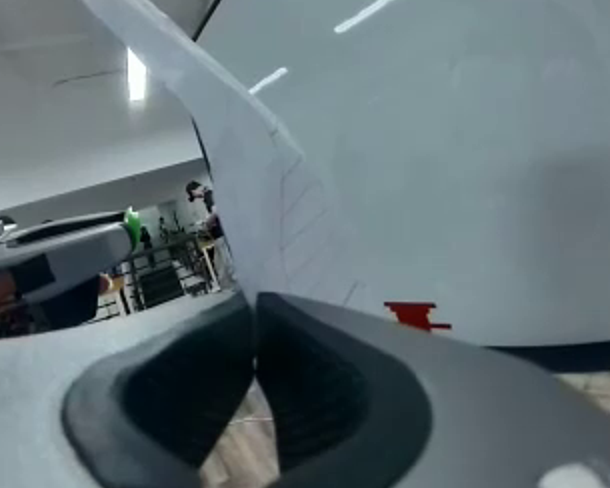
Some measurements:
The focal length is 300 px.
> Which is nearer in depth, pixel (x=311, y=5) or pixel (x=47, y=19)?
pixel (x=311, y=5)
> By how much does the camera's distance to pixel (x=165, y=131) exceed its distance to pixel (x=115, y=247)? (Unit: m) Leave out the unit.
4.47
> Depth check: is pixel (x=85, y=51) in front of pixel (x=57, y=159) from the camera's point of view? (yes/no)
yes
